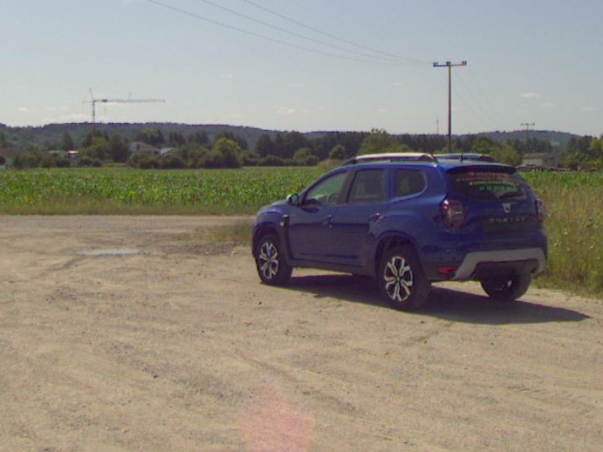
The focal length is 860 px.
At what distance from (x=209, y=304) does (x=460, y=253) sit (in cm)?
274

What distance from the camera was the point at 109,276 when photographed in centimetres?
1166

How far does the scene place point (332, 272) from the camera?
1247 cm

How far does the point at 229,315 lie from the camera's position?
8447 mm

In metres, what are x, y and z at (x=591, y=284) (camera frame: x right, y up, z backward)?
(3.62, -0.69, -11.15)

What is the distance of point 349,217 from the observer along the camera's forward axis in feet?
33.4

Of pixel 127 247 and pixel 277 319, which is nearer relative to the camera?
pixel 277 319

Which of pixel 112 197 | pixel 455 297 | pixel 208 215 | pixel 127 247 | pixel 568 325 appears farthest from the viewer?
pixel 112 197

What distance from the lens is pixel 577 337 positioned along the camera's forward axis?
7.71 m

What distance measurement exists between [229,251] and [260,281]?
3.03m

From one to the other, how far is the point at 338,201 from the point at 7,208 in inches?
662

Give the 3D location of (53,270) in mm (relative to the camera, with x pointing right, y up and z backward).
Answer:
(-3551, -618, -12125)

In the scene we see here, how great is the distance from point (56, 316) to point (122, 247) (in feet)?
22.6

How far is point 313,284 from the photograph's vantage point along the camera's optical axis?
1113 cm

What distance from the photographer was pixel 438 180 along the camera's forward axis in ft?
30.8

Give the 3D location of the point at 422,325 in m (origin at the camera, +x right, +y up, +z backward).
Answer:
(1.11, -0.89, -8.16)

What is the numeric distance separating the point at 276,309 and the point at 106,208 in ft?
55.0

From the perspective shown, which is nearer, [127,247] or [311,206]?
[311,206]

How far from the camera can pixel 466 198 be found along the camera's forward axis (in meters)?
9.21

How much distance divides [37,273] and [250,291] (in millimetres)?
3251

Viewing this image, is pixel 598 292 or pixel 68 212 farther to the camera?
pixel 68 212

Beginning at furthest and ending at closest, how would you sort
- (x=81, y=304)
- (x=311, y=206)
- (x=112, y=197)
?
(x=112, y=197) > (x=311, y=206) > (x=81, y=304)

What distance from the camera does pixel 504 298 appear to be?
10.1 metres
